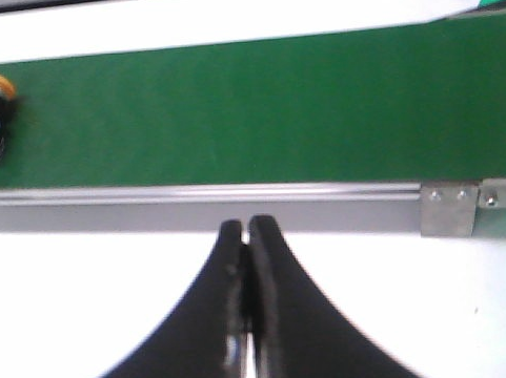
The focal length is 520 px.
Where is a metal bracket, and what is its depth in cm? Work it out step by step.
Pixel: (447, 202)
Edges: (421, 209), (474, 209)
Size in the image = 474 - 421 = 53 px
Physical size ≈ 3.2 cm
Depth = focal length · physical size / size in the image = 520 · 3.2 / 53 = 31.4 cm
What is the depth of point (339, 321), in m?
0.074
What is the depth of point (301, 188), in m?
0.344
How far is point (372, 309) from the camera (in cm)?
34.9
